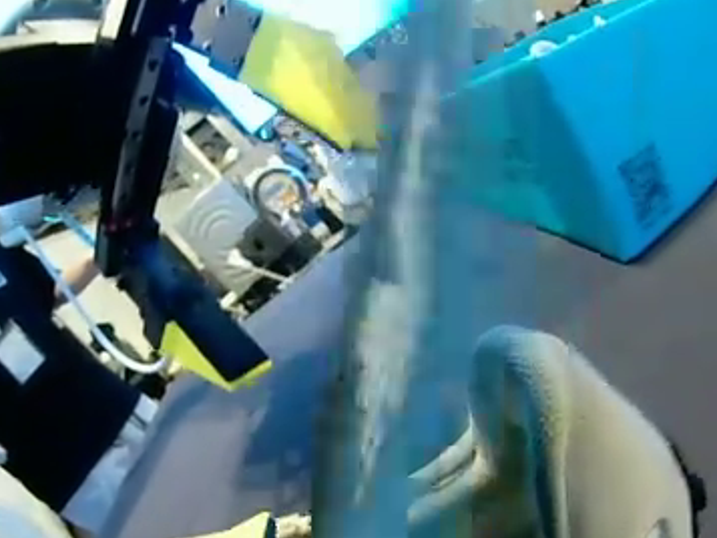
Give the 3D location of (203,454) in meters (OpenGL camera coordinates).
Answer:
(-0.173, -0.204, -0.417)

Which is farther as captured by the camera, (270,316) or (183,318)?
(270,316)

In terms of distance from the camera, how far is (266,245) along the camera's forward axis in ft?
8.812

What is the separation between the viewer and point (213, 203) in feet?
10.199

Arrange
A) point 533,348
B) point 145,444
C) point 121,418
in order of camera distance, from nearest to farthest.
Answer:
point 533,348 < point 145,444 < point 121,418

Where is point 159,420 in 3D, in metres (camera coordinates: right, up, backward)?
(-0.362, -0.267, -0.673)

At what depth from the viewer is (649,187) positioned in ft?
0.753

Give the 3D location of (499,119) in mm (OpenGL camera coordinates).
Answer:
(107, 117, -298)

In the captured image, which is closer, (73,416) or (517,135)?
(517,135)

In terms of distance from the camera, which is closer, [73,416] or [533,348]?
[533,348]

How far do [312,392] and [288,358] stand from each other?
0.410ft

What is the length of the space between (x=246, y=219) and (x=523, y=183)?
2940mm

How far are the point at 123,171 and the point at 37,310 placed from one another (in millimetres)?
870

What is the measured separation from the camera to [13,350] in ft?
2.104

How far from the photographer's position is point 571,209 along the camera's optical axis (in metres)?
0.284

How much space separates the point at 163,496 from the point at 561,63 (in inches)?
21.02

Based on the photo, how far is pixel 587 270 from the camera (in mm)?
270

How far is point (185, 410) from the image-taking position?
1.989 feet

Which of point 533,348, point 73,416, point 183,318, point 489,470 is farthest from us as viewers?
point 73,416

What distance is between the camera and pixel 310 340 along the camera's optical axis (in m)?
0.501

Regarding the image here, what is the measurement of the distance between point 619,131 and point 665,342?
12.8cm

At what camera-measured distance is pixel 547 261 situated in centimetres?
31.3

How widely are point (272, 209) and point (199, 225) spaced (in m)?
0.578
